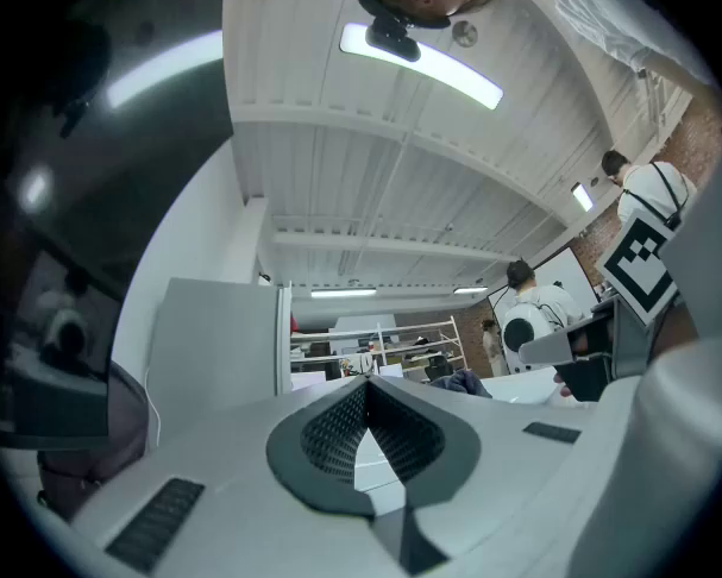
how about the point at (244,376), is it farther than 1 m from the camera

no

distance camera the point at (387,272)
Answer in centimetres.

358 cm

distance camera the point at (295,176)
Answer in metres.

1.60 m

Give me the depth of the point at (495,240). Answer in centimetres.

304 cm

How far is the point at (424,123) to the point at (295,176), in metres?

1.34 m

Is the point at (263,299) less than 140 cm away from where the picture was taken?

yes

